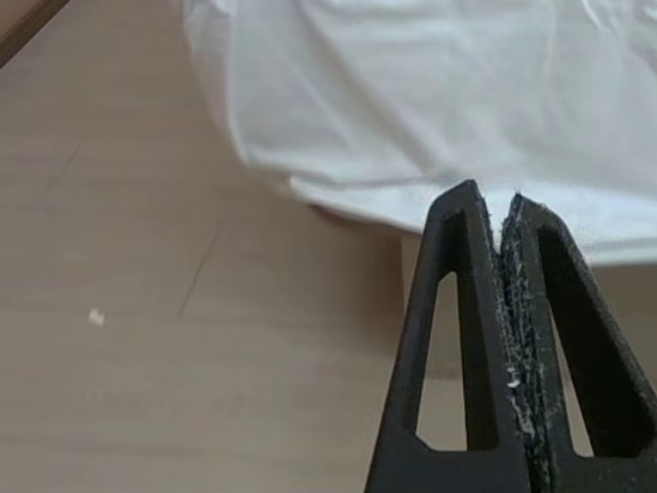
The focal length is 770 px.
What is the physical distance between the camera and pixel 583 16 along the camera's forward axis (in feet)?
1.769

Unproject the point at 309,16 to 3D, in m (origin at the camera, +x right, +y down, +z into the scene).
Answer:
(-0.012, -0.175, 0.597)

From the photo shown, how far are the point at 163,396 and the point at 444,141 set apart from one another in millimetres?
493

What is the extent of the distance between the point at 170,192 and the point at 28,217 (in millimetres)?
204

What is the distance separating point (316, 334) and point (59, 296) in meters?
0.352

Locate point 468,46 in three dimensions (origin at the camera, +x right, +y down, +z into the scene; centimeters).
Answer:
(10.6, -15.0, 57.3)

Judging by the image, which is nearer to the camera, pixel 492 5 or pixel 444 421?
pixel 492 5

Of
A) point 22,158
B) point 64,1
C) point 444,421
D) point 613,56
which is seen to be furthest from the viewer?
point 64,1

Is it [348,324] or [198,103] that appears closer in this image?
[348,324]

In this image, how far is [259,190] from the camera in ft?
3.951

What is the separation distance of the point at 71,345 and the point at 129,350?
2.93 inches

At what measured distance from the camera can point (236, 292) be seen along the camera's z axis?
1048 millimetres

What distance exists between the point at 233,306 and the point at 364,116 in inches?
18.04

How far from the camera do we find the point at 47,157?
1319 millimetres

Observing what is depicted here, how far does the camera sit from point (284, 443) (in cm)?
86.0

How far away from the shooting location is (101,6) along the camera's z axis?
1.731m

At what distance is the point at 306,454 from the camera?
84.6cm

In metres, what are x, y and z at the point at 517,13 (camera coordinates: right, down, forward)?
(0.139, -0.170, 0.551)

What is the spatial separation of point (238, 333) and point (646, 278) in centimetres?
50.3

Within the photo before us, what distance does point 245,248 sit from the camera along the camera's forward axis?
3.635 ft

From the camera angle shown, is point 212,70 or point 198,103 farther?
point 198,103

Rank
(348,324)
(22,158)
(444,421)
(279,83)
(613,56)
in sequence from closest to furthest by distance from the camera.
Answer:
(613,56)
(279,83)
(444,421)
(348,324)
(22,158)

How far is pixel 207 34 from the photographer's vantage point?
0.644m
